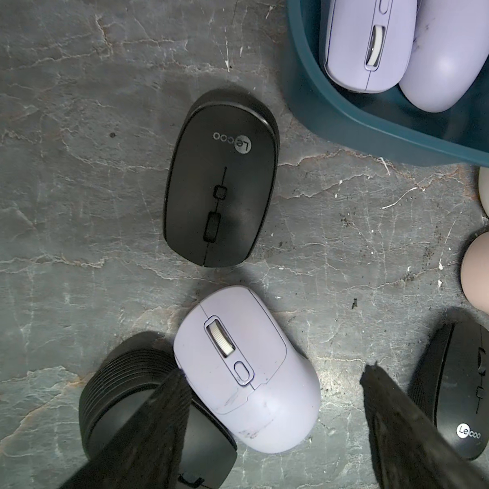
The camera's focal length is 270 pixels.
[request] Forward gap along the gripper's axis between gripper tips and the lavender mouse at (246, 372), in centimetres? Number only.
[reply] 3.9
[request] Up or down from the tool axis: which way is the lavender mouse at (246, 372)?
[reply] down
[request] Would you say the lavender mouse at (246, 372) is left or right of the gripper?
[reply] left
